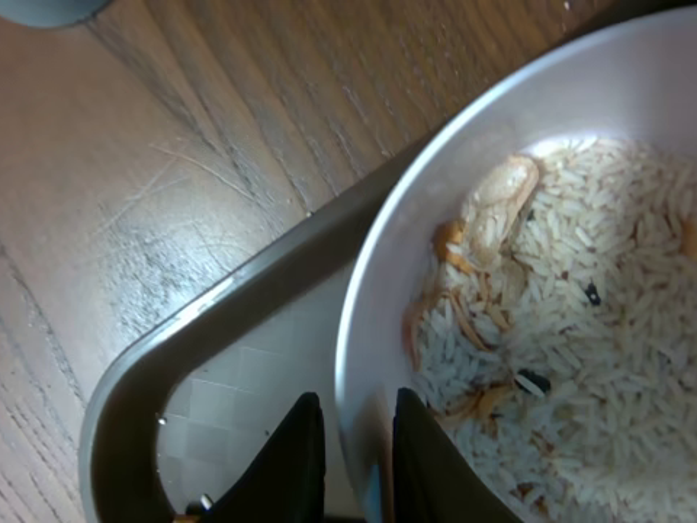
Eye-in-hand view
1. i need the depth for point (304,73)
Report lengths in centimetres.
The estimated depth of point (304,73) from the camera is 12.3 cm.
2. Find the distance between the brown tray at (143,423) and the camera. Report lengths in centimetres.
The estimated depth of the brown tray at (143,423) from the camera is 13.3 cm.
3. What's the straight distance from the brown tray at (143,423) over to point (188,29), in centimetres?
The segment joining the brown tray at (143,423) and point (188,29) has a length of 10.9 cm.
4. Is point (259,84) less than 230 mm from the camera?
Yep
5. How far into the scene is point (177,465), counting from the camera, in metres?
The estimated depth of point (177,465) from the camera is 0.138 m.
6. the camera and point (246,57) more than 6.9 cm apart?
Yep
